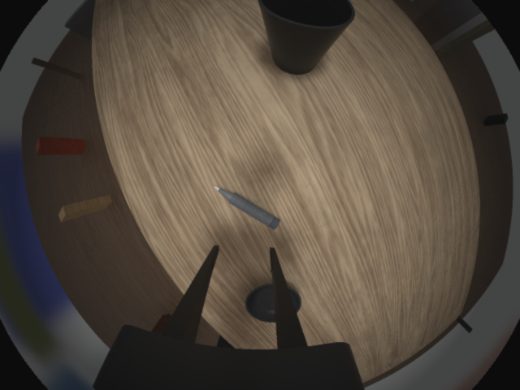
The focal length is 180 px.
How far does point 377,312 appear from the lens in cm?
24.8

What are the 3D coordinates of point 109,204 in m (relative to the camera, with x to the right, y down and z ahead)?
(-1.323, 0.090, 1.190)

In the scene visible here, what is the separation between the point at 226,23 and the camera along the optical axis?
0.611 ft

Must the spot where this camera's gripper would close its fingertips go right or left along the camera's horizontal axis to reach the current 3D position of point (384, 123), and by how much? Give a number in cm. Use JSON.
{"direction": "right", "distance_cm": 19.3}

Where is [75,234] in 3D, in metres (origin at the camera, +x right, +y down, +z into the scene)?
(-2.218, 0.475, 1.298)

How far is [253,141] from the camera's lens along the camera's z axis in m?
0.215

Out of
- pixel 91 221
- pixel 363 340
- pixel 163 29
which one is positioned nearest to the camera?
pixel 163 29

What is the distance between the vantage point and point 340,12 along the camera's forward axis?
0.099m

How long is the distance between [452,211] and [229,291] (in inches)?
17.93

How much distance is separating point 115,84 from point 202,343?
2166 mm

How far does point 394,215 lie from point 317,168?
5.84 inches

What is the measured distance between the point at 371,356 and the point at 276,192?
0.534 meters

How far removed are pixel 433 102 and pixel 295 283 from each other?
0.402 metres

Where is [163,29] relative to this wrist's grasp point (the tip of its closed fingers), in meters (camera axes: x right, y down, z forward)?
(-0.161, -0.346, 0.037)

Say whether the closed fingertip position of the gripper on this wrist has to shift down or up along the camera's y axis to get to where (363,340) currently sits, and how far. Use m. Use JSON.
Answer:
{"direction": "down", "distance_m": 0.285}

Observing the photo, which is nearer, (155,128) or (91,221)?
(155,128)

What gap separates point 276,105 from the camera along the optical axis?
0.677ft

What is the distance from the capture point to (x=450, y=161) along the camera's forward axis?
0.195 metres

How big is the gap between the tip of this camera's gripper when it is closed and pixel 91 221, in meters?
2.027

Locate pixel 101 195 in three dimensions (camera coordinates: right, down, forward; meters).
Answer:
(-1.454, 0.004, 1.185)

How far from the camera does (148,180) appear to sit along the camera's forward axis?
23.1cm

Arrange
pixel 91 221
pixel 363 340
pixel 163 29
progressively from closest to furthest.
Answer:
1. pixel 163 29
2. pixel 363 340
3. pixel 91 221

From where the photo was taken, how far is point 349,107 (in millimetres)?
200

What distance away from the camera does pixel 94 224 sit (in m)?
1.242

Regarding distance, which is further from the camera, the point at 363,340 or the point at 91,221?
the point at 91,221

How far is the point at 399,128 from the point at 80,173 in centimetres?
227.4
